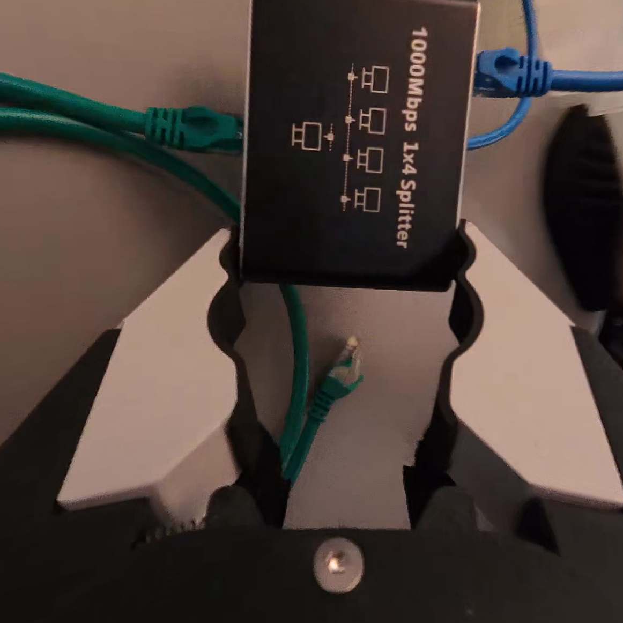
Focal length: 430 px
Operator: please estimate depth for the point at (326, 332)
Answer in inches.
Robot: Roughly 7.8 inches
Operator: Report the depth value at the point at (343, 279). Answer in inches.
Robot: Roughly 4.7 inches
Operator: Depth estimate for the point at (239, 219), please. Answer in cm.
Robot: Roughly 15.5 centimeters
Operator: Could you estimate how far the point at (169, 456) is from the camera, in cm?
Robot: Roughly 7.1 centimeters
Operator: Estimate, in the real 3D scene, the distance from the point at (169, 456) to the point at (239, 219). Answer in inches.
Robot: Roughly 3.9 inches
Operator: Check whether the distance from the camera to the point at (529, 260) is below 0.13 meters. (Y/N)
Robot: N
